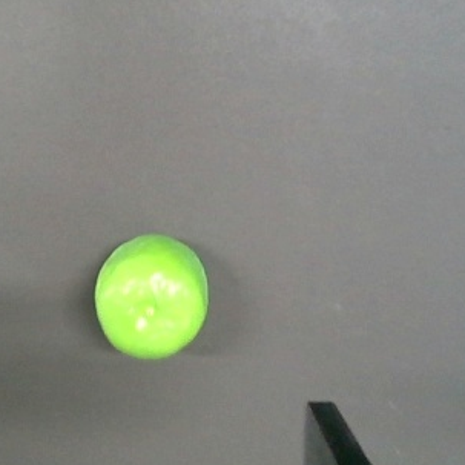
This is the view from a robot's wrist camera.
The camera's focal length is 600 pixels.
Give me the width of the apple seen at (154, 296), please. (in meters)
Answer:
The real-world width of the apple seen at (154, 296) is close to 0.073 m.
